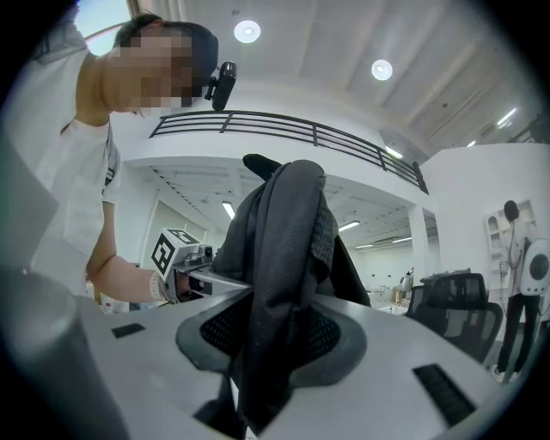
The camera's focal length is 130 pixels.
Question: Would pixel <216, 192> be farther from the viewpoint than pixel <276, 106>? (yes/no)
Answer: yes

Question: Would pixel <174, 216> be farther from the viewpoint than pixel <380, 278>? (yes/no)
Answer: no

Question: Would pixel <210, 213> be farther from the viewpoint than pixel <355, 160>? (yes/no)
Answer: yes

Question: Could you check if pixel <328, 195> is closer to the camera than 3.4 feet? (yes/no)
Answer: no

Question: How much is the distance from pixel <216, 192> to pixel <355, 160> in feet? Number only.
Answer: 9.2

